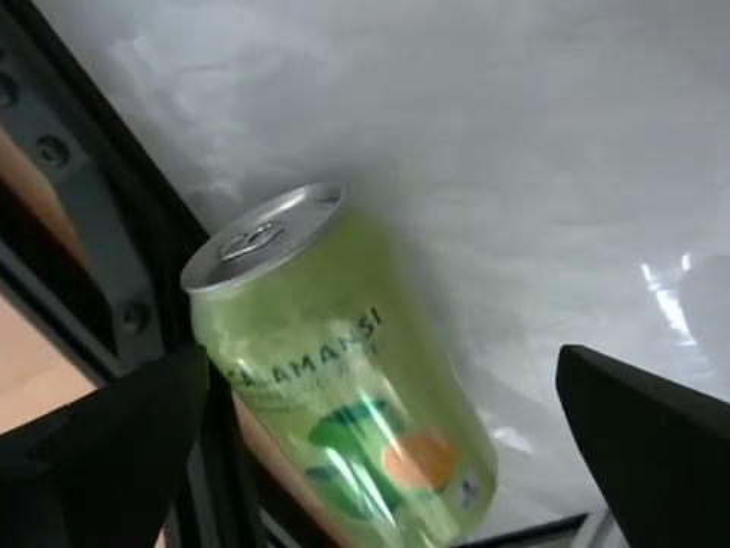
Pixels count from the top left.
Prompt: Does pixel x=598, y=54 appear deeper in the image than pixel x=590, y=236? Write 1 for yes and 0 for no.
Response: 0

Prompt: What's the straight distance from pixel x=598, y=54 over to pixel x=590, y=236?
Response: 0.061 meters

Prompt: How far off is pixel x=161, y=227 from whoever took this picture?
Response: 0.161 meters

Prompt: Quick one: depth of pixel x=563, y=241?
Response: 0.181 meters

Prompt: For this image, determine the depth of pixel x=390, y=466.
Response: 0.145 meters

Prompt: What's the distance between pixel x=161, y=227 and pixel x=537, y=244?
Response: 0.132 meters

